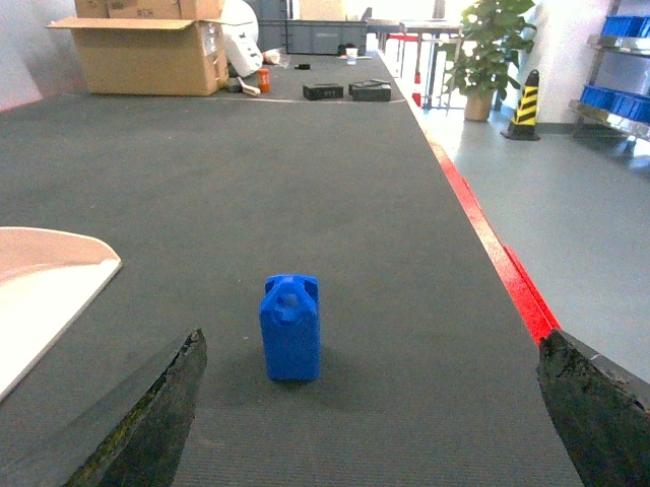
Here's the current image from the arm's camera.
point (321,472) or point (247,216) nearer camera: point (321,472)
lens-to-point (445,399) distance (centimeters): 34
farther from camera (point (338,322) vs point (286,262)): point (286,262)
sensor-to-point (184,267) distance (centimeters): 51
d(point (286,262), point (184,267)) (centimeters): 13
